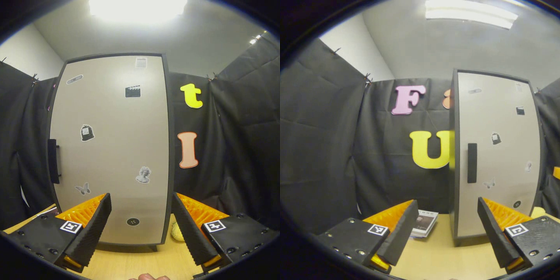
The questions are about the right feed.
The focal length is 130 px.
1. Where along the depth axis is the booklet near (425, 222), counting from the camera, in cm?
The booklet near (425, 222) appears at a camera distance of 56.2 cm.
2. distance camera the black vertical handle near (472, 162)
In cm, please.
Relative to the camera, the black vertical handle near (472, 162) sits at a depth of 36.9 cm.
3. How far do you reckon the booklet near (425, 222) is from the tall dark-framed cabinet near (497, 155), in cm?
Between the booklet near (425, 222) and the tall dark-framed cabinet near (497, 155), the distance is 57.4 cm.
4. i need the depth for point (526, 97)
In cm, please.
Measured from the camera, point (526, 97) is 37.5 cm away.
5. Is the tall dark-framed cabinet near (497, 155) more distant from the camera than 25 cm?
Yes.
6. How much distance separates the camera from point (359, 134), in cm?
From the lens, point (359, 134) is about 98.9 cm away.
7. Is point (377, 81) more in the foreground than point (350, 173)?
No.
